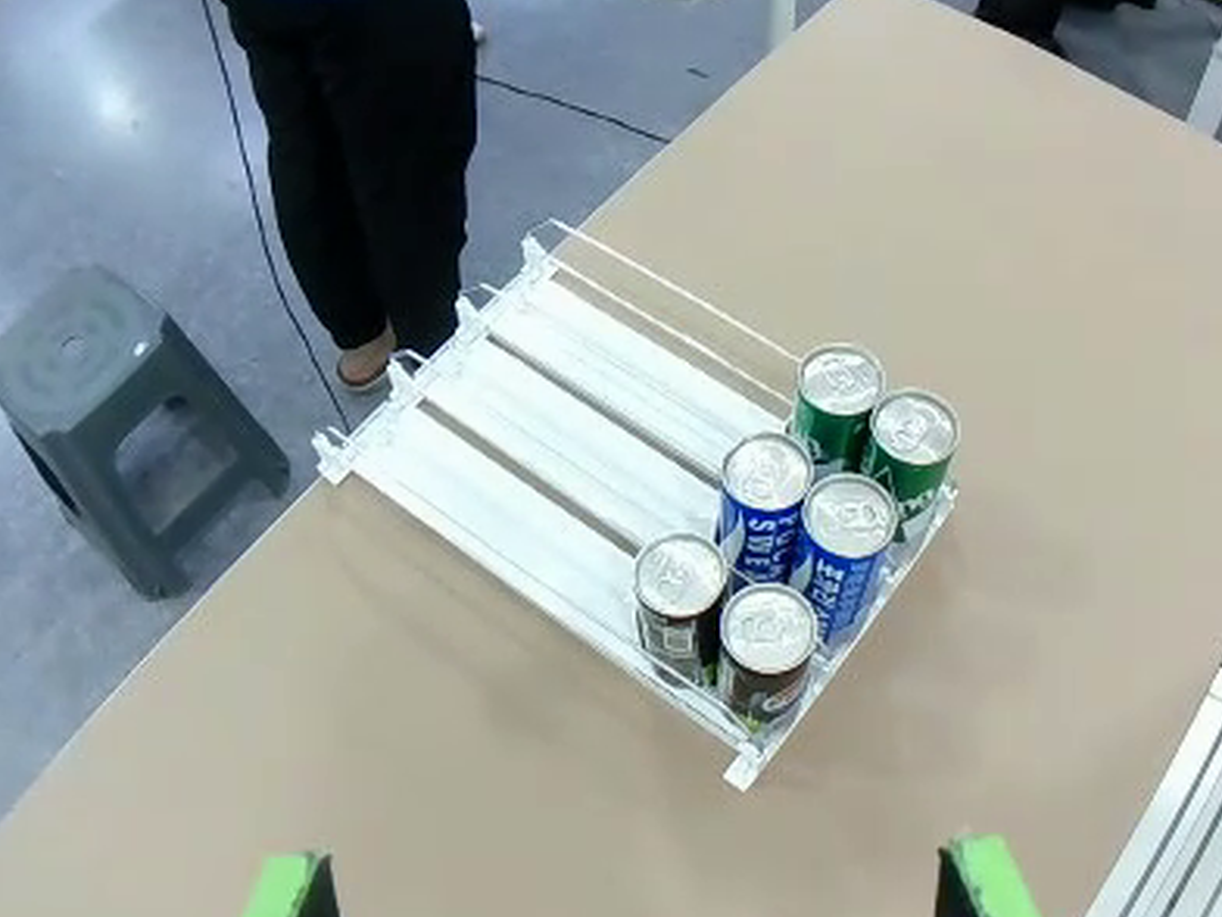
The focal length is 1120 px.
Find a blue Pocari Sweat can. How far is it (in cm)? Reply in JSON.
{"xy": [765, 478], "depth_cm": 61.6}
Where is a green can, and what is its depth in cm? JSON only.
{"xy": [918, 431], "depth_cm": 62.3}
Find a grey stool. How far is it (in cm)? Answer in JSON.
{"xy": [91, 360], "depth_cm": 146.6}
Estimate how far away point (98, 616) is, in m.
1.738
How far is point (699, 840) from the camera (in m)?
0.663
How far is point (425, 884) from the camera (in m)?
0.655
